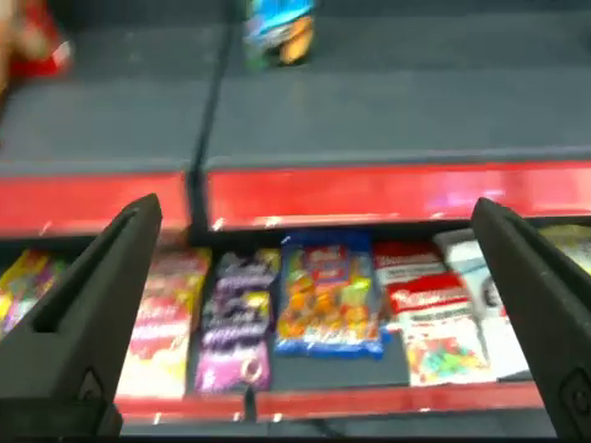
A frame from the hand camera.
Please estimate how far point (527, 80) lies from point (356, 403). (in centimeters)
46.4 centimetres
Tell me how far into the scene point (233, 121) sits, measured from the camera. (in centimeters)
32.5 centimetres
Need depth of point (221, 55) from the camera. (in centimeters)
41.9 centimetres
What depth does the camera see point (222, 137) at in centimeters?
30.7 centimetres
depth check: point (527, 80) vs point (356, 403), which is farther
point (356, 403)
